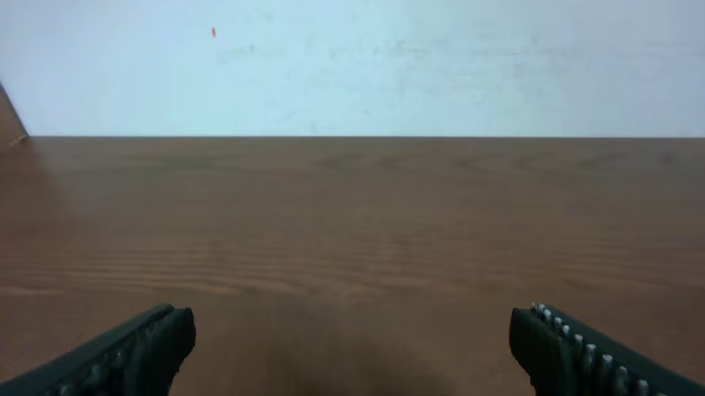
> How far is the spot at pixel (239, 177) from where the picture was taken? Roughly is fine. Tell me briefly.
Looking through the camera, the spot at pixel (239, 177) is about 50 centimeters away.
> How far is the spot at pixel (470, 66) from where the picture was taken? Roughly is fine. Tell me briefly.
Looking through the camera, the spot at pixel (470, 66) is about 56 centimeters away.
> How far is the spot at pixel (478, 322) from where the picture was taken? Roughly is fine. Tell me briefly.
Looking through the camera, the spot at pixel (478, 322) is about 30 centimeters away.
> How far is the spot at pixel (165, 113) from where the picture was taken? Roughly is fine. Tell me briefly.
Looking through the camera, the spot at pixel (165, 113) is about 60 centimeters away.
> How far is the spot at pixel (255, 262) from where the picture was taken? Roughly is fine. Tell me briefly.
Looking through the camera, the spot at pixel (255, 262) is about 36 centimeters away.
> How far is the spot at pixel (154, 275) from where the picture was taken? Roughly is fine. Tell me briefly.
Looking through the camera, the spot at pixel (154, 275) is about 34 centimeters away.
